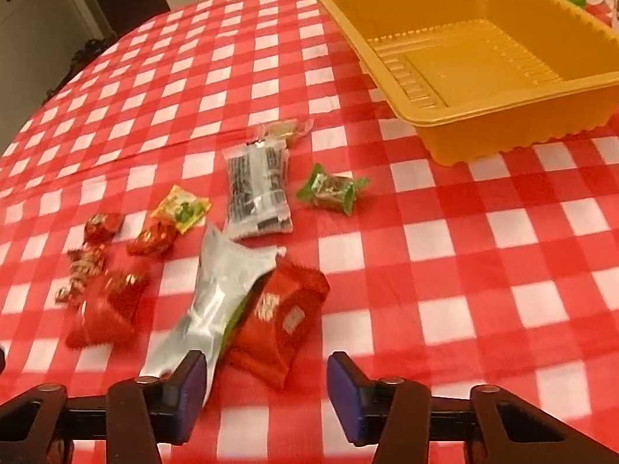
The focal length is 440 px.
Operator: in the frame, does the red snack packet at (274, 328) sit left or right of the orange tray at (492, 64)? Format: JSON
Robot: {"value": "left"}
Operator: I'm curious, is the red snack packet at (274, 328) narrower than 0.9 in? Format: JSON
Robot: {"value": false}
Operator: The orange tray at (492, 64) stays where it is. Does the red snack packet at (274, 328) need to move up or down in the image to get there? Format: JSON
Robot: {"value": "up"}
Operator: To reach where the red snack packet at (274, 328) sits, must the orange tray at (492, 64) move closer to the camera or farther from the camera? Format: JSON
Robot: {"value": "closer"}
